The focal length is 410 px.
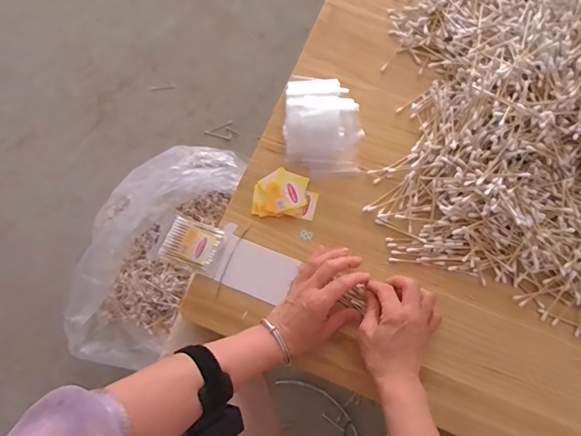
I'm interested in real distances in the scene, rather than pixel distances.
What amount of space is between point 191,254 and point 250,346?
0.159 meters

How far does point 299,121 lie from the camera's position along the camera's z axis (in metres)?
0.526

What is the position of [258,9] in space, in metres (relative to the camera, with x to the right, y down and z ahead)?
(-0.087, -0.599, 1.205)

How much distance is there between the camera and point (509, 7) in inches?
20.14

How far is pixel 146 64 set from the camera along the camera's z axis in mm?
1278

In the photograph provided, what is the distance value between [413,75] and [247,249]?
0.332 meters

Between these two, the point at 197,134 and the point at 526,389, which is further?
the point at 197,134

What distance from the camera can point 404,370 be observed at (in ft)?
1.324

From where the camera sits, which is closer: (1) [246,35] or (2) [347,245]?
(2) [347,245]

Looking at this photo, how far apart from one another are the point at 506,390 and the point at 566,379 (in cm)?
6.7

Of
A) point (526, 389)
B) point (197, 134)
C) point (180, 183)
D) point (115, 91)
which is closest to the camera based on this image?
point (526, 389)

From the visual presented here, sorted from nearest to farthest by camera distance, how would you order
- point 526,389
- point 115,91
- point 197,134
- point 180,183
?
point 526,389
point 180,183
point 197,134
point 115,91

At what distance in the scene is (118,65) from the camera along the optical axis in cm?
128.7

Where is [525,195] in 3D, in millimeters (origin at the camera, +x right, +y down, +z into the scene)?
(278, -27, 453)

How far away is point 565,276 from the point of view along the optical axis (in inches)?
17.27

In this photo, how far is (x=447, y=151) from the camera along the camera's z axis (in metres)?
0.493

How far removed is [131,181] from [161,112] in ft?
0.851

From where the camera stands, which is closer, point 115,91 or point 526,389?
point 526,389

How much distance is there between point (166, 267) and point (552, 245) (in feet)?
2.415

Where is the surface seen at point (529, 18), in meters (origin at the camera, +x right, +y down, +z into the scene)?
(0.304, -0.254, 0.492)

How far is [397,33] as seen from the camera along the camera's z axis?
568 mm

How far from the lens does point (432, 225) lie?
1.620ft

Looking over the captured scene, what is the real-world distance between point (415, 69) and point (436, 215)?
0.712ft
